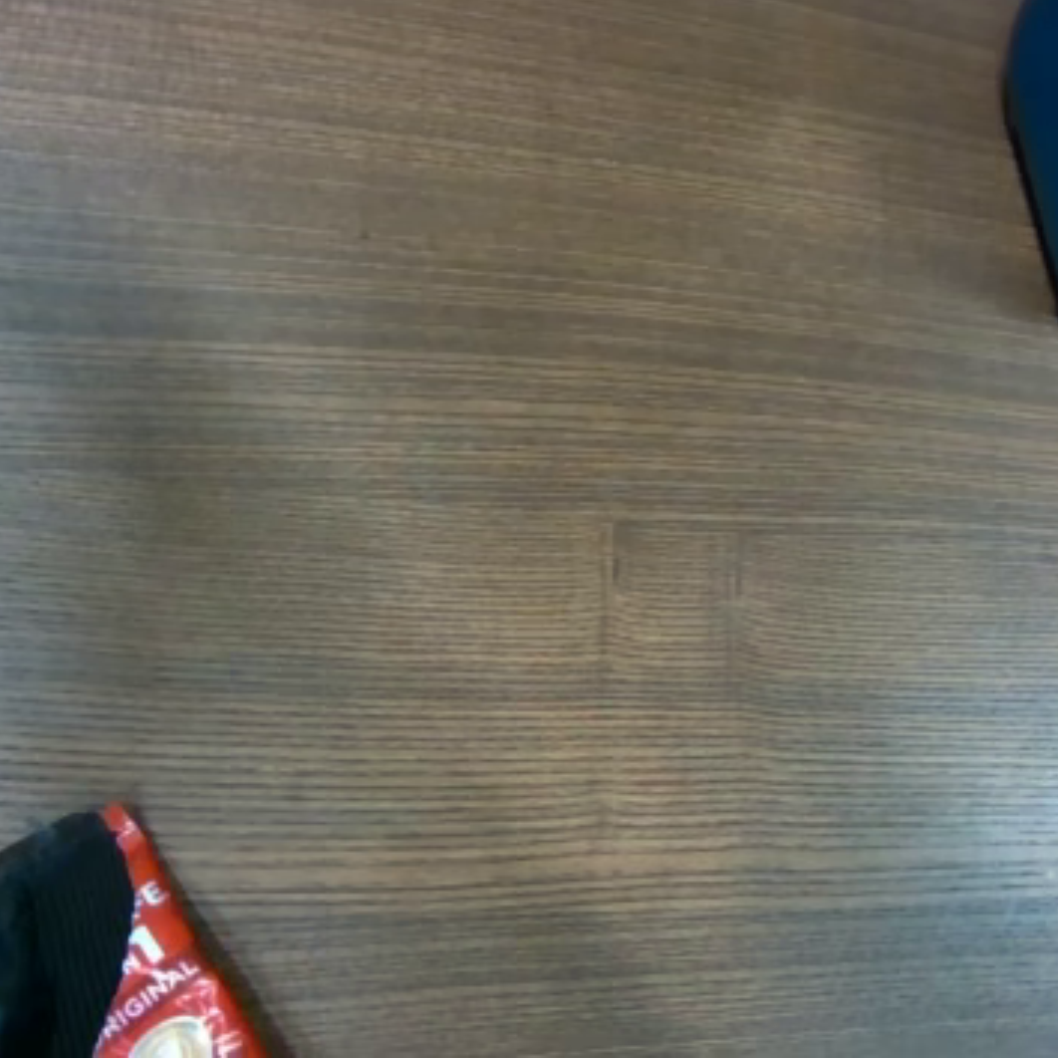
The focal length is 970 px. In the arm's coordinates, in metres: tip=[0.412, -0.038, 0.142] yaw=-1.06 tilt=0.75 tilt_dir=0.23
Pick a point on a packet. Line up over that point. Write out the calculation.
Packet: at (171, 1011)
Spot straight below the gripper: (451, 812)
Offset right in the picture: about -0.058 m
Offset up in the picture: about -0.041 m
Picture right, in the arm's axes = (cos(yaw), sin(yaw)) = (cos(-1.06), sin(-1.06)) = (0.489, -0.872)
Picture up, in the arm's axes = (-sin(yaw), cos(yaw)) = (0.872, 0.489)
Move = offset right * picture right + offset up * picture up = -0.058 * (0.489, -0.872) + (-0.041) * (0.872, 0.489) = (-0.064, 0.031) m
Goal = tip + move = (0.412, -0.038) + (-0.064, 0.031) = (0.348, -0.007) m
Distance to move = sqrt((-0.064)^2 + 0.031^2) = 0.071 m
Lined up before the move (within 0.02 m)? 0.071 >= 0.02, so no
